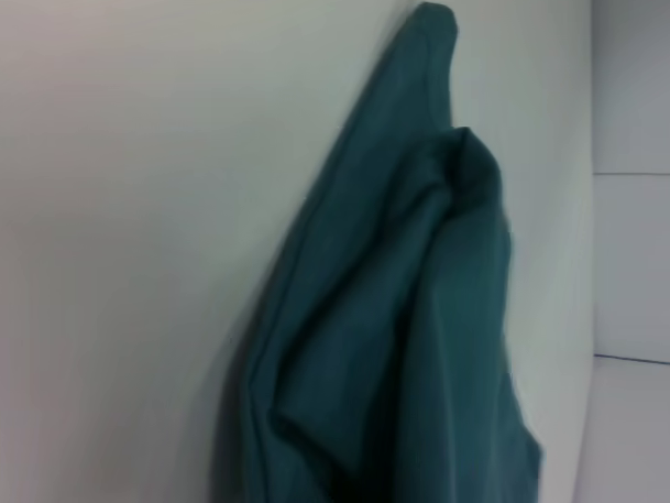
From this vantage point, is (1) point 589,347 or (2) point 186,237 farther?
(1) point 589,347

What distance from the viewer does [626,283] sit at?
1.071 m

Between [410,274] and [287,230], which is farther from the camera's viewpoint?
[410,274]

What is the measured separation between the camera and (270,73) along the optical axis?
0.584ft

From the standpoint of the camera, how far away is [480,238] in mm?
237

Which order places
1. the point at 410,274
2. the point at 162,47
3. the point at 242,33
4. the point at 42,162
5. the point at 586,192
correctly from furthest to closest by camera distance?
the point at 586,192 > the point at 410,274 > the point at 242,33 > the point at 162,47 > the point at 42,162

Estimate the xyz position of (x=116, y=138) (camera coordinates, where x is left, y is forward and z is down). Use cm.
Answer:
(4.2, 12.9, -2.2)

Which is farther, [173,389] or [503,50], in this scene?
[503,50]

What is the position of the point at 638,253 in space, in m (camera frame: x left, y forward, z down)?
(-0.459, 1.029, 0.003)

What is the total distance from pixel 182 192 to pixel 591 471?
1.041 m

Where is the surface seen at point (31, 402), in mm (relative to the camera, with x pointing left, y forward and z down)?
(51, 114, 26)

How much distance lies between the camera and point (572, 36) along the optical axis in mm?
708

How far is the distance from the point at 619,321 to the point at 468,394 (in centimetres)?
97.9

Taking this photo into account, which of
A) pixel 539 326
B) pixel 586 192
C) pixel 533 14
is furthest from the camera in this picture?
pixel 586 192

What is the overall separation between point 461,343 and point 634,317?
982mm

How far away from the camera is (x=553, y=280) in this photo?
687mm

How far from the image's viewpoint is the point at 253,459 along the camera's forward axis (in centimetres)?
17.0

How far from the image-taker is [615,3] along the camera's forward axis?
82.2 centimetres

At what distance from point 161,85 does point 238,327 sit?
0.063 m

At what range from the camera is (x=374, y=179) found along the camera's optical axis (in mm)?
236

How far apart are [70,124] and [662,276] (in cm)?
107.3

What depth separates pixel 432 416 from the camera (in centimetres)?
22.1
